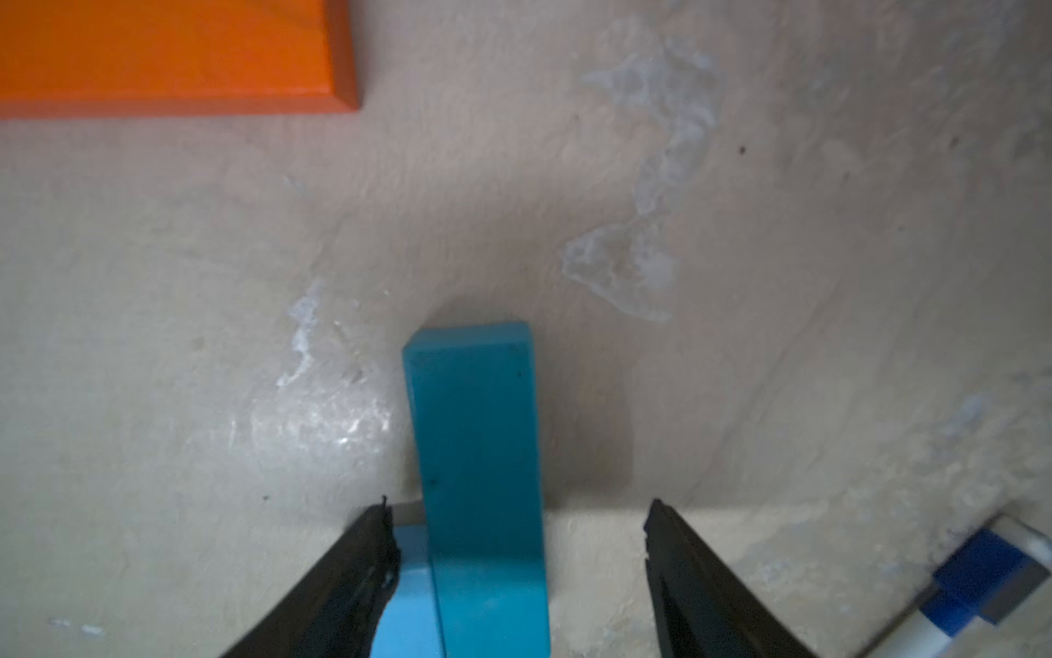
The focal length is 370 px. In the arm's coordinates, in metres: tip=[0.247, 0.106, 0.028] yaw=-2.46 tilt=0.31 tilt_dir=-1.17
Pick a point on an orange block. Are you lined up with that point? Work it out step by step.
Orange block: pixel (111, 58)
Spot straight below the gripper: (522, 537)
Gap right in the picture ≈ -0.076 m
Gap up in the picture ≈ 0.099 m
Picture right, in the arm's axes = (cos(yaw), sin(yaw)) = (cos(-2.46), sin(-2.46)) = (-0.777, -0.630)
Picture up, in the arm's axes = (-sin(yaw), cos(yaw)) = (0.630, -0.777)
Move = gap right × picture right + gap up × picture up = -0.076 × (-0.777, -0.630) + 0.099 × (0.630, -0.777) = (0.121, -0.029) m
Goal = tip + move = (0.247, 0.106) + (0.121, -0.029) = (0.368, 0.077) m
Distance to move = √(0.121² + (-0.029)²) = 0.124 m
Lined up (within 0.02 m)? 0.124 ≥ 0.02, so no
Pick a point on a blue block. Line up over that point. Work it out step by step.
Blue block: pixel (469, 366)
Spot straight below the gripper: (522, 537)
Gap right in the picture ≈ -0.012 m
Gap up in the picture ≈ 0.045 m
Picture right, in the arm's axes = (cos(yaw), sin(yaw)) = (cos(-2.46), sin(-2.46)) = (-0.777, -0.630)
Picture up, in the arm's axes = (-sin(yaw), cos(yaw)) = (0.630, -0.777)
Move = gap right × picture right + gap up × picture up = -0.012 × (-0.777, -0.630) + 0.045 × (0.630, -0.777) = (0.038, -0.027) m
Goal = tip + move = (0.247, 0.106) + (0.038, -0.027) = (0.285, 0.079) m
Distance to move = √(0.038² + (-0.027)²) = 0.047 m
Lined up to begin with (within 0.02 m)? 0.047 ≥ 0.02, so no
